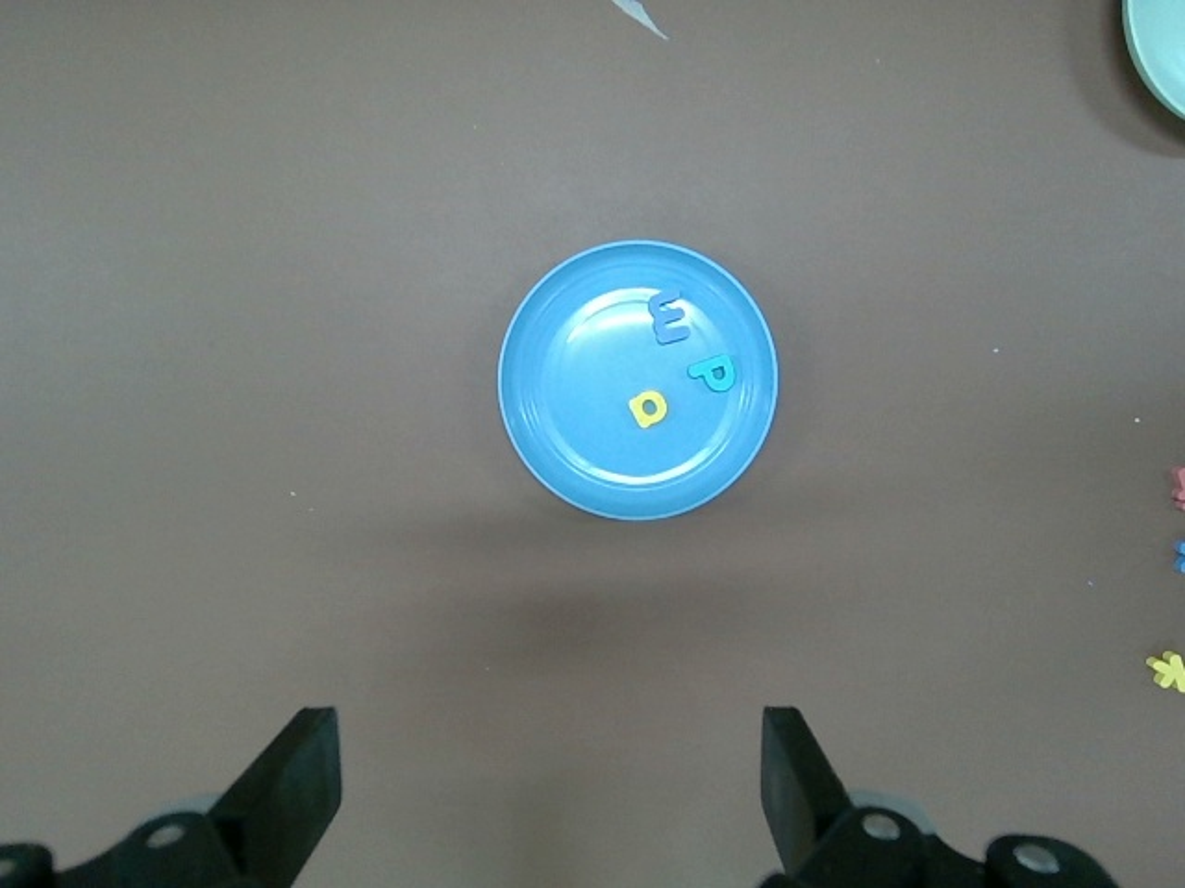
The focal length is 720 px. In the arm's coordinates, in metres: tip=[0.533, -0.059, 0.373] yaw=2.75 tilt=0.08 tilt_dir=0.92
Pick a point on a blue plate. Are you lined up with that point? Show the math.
Blue plate: pixel (639, 361)
Going straight down, the gripper lands at: (595, 451)
Error right in the picture ≈ 0.034 m
Error up in the picture ≈ 0.065 m
Picture right, in the arm's axes = (cos(yaw), sin(yaw)) = (cos(2.75), sin(2.75)) = (-0.924, 0.382)
Picture up, in the arm's axes = (-sin(yaw), cos(yaw)) = (-0.382, -0.924)
Move = error right × picture right + error up × picture up = 0.034 × (-0.924, 0.382) + 0.065 × (-0.382, -0.924) = (-0.056, -0.047) m
Goal = tip + move = (0.533, -0.059) + (-0.056, -0.047) = (0.477, -0.106) m
Length of the move = √((-0.056)² + (-0.047)²) = 0.073 m
Lined up (within 0.02 m)? 0.073 ≥ 0.02, so no
